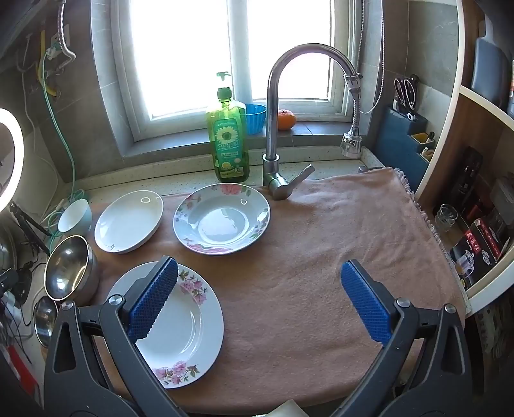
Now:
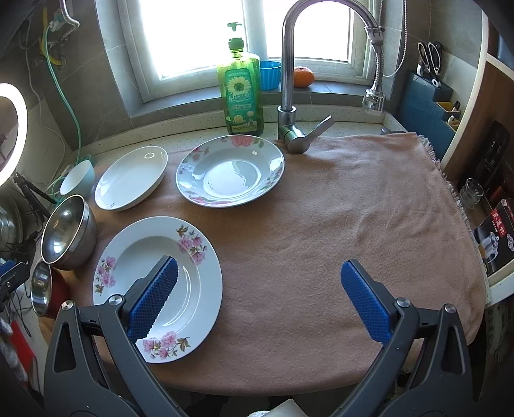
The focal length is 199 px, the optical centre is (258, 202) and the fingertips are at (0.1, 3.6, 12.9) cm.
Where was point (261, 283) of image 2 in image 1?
[255, 317]
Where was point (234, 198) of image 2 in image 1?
[227, 244]
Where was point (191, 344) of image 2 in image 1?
[200, 370]
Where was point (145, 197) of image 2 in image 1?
[145, 241]
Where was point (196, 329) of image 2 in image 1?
[203, 358]
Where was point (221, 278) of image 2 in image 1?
[222, 315]
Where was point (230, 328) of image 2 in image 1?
[232, 356]
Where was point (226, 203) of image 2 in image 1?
[221, 250]
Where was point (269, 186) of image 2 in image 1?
[257, 235]
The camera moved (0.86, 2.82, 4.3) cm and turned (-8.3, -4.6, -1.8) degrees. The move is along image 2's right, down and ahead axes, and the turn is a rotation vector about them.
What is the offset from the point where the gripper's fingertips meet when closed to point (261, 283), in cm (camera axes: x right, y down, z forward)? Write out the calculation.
Match in image 1: (255, 317)
Lens distortion: too large to triangulate
Depth by eye ≈ 22.9 cm
Right of the camera ≈ 0.4 cm
Down from the camera ≈ 9.9 cm
From the fingertips = (right, down, depth) - fingertips = (0.4, 9.9, 22.9) - (0.1, 3.6, 12.9) = (0.3, 6.3, 10.0) cm
Between the fingers? no
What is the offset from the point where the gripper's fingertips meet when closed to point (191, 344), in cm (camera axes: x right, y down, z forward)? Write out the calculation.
Match in image 1: (200, 370)
Lens distortion: too large to triangulate
Depth by eye ≈ 16.3 cm
Right of the camera ≈ -7.1 cm
Down from the camera ≈ 15.1 cm
From the fingertips = (right, down, depth) - fingertips = (-7.1, 15.1, 16.3) - (0.1, 3.6, 12.9) = (-7.2, 11.5, 3.4) cm
Between the fingers? no
